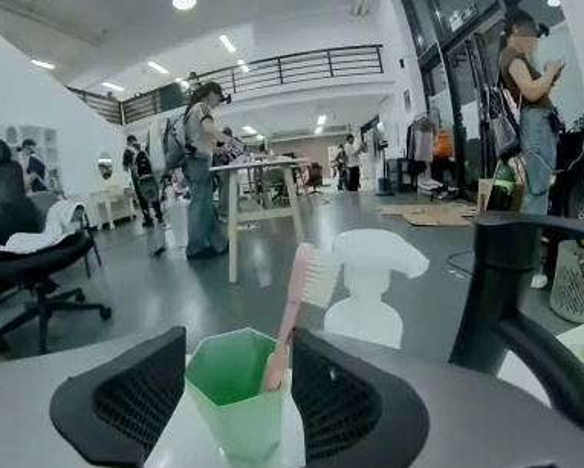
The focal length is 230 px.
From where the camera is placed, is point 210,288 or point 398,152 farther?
point 398,152

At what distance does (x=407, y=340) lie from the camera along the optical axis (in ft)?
2.947

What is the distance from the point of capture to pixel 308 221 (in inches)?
123.91

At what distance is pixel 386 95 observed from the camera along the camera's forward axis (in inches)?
199.03

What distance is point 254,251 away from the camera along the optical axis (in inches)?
79.56

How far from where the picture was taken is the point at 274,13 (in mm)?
4301

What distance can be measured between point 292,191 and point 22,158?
3.412 metres

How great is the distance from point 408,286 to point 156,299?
1478 mm

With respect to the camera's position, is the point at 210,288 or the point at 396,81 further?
the point at 396,81

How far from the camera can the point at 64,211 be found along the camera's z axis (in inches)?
32.98

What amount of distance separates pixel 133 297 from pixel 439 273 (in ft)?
6.356

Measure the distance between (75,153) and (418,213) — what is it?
17.056ft

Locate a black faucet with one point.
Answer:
(517, 286)

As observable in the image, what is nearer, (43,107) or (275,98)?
(43,107)

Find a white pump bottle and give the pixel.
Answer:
(373, 280)

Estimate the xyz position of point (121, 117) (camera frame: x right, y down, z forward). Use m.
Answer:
(-5.019, -3.593, 5.190)

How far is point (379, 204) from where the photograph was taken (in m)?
3.875

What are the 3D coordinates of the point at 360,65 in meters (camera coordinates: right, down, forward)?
(1.836, -3.985, 4.849)

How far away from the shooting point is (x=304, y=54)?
4781 mm

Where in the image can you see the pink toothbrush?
[295,299]

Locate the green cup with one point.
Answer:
[236,407]
